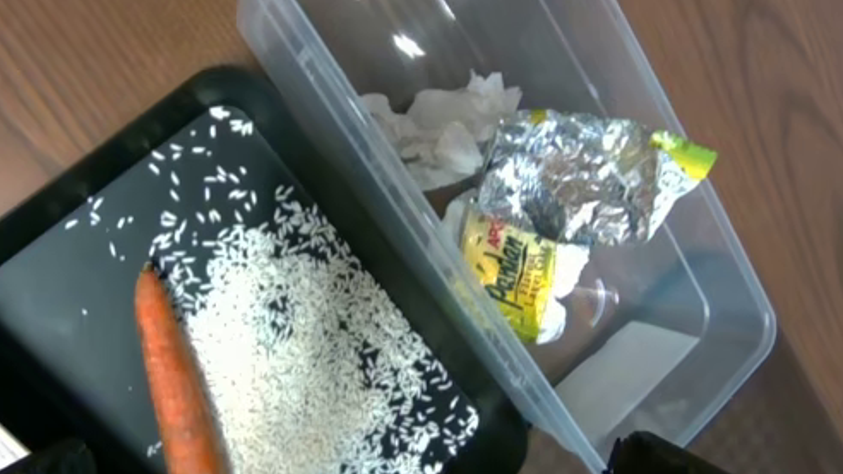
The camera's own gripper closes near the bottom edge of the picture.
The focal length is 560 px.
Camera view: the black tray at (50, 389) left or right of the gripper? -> Left
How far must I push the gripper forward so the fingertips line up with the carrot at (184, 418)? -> Approx. 14.2 cm
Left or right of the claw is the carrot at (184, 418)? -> Left
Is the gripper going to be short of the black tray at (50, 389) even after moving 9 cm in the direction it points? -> Yes
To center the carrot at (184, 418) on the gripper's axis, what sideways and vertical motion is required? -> Left 8.1 cm, down 11.4 cm
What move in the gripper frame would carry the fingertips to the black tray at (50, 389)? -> Left 14.9 cm, down 10.4 cm, forward 15.0 cm
